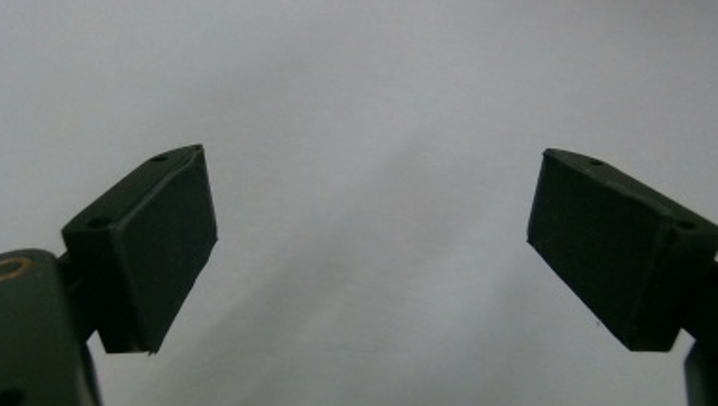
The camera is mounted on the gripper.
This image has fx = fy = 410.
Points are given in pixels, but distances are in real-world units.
From pixel (94, 49) to pixel (412, 322) it is 17 cm.
Pixel (290, 12) appears at a camera distance of 19 cm.
Measured from the camera, pixel (205, 119) is 16 cm away.
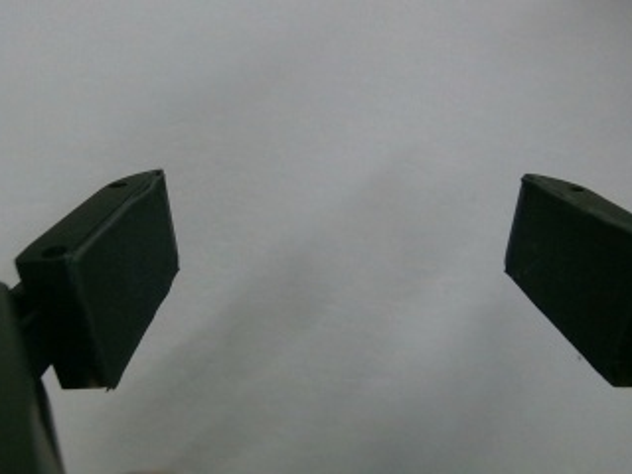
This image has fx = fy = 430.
From pixel (530, 101) to pixel (307, 360) it is 14 cm.
Pixel (307, 360) appears at a camera distance of 14 cm.
Measured from the camera, pixel (166, 346) is 14 cm away.
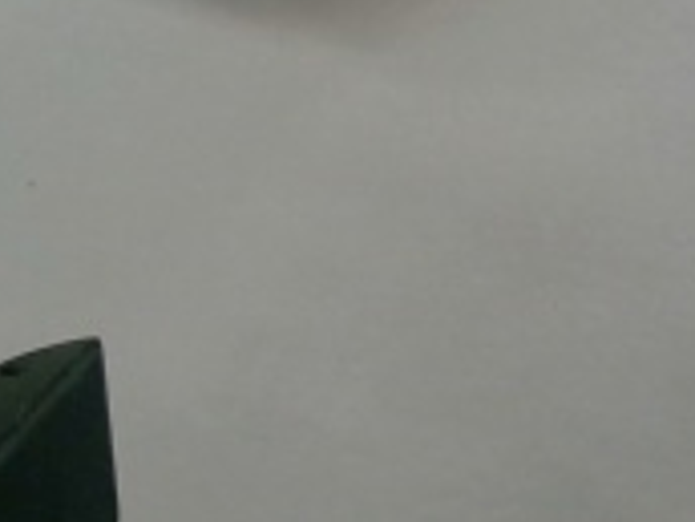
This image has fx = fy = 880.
From pixel (640, 390) to pixel (70, 467) it is 12 cm.
Pixel (74, 256) appears at a camera distance of 21 cm.
Measured from the camera, pixel (442, 362) is 18 cm away.
